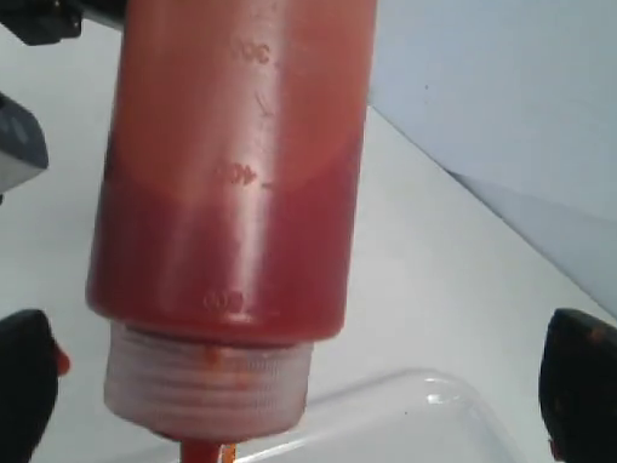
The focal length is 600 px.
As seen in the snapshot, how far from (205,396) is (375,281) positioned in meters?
0.34

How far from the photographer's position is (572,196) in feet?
1.42

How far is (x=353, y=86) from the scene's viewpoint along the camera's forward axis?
0.13m

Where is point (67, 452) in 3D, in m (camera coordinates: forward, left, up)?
(0.323, 0.130, -0.119)

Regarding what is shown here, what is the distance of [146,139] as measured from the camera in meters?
0.11

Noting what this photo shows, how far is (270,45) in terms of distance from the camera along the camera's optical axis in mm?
115

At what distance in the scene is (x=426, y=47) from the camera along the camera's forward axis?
521 mm

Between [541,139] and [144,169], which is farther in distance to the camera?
[541,139]

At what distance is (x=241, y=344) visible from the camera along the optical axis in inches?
4.42

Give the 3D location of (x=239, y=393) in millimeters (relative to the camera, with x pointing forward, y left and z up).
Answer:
(111, 13, -30)

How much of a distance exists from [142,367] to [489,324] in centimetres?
35.0

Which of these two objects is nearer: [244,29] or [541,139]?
[244,29]

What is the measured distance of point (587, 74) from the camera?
38.5cm

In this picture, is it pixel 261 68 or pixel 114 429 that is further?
pixel 114 429

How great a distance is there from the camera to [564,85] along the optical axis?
15.90 inches

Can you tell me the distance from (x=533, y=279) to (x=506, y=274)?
0.067 feet

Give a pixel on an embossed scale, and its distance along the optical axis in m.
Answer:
[234,173], 0.112 m

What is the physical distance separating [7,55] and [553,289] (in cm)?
60.6
